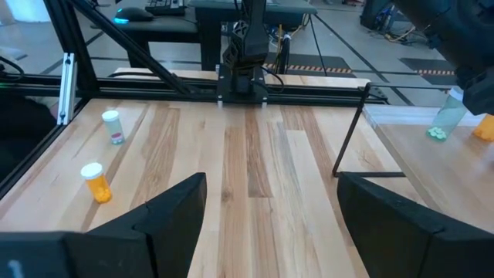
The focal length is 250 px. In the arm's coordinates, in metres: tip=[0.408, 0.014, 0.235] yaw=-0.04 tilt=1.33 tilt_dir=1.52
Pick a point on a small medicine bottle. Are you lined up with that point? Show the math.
Small medicine bottle: pixel (91, 171)
Where the gripper would land if lowered vertically: below the picture
Offset right in the picture: about -0.222 m
Offset up in the picture: about 0.176 m
Picture right, in the arm's axes = (cos(yaw), sin(yaw)) = (cos(-0.04), sin(-0.04)) = (0.999, -0.040)
Picture up, in the arm's axes = (-sin(yaw), cos(yaw)) = (0.040, 0.999)
Move = offset right * picture right + offset up * picture up = -0.222 * (0.999, -0.040) + 0.176 * (0.040, 0.999) = (-0.215, 0.185) m
Target = tip + move = (0.408, 0.014) + (-0.215, 0.185) = (0.193, 0.199) m
Length of the move = sqrt((-0.215)^2 + 0.185^2) = 0.284 m
Lined up (within 0.02 m)? 0.284 >= 0.02, so no
